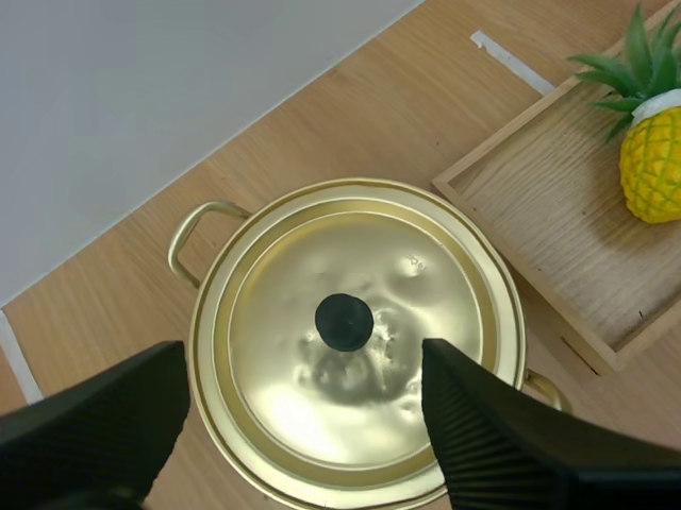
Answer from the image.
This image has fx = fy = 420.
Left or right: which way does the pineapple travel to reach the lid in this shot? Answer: Left.
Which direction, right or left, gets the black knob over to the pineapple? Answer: Right.
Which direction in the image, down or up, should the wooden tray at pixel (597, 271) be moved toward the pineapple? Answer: Up.
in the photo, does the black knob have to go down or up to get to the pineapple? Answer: Up.
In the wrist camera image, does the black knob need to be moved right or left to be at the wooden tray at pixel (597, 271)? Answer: Right.
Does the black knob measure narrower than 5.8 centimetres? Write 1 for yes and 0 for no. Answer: 1
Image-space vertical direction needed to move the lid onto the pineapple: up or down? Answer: Up.
